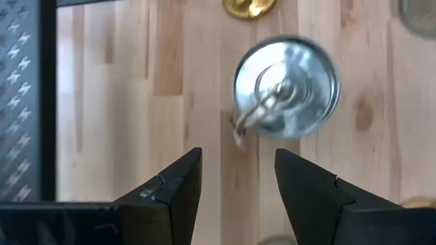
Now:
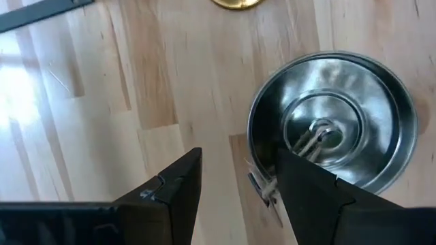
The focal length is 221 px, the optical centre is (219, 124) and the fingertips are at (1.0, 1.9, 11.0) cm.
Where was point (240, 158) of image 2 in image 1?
[227, 132]
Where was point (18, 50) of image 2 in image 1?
[70, 25]
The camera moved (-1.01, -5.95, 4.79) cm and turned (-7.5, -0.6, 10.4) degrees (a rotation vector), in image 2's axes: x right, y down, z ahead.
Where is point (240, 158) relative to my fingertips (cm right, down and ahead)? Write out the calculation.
In image 1: (227, 132)
Lens distortion: small
Without the rotation = (227, 132) rotated by (7.5, 0.6, -10.4) degrees = (228, 101)
Parallax in y = 101 - 158 = -57 px
Pixels from centre = 101 - 124 = -23 px
Depth = (focal length × move down - pixels from centre × move ahead) / parallax = (221 × (-5.95) - (-23) × 4.79) / (-57) = (-1314.95 - (-110.17)) / (-57) = -1204.78 / (-57) = 21.1 cm
Right of the camera = (x - centre x) × depth / focal length = (240 - 219) × 21.1 / 221 = 2.0 cm
Down from the camera = (y - centre y) × depth / focal length = (158 - 124) × 21.1 / 221 = 3.2 cm
Offset = (right, down, depth) - fingertips = (2.0, 3.2, 21.1) - (1.0, 1.9, 11.0) = (1.0, 1.3, 10.1) cm
Between the fingers? no
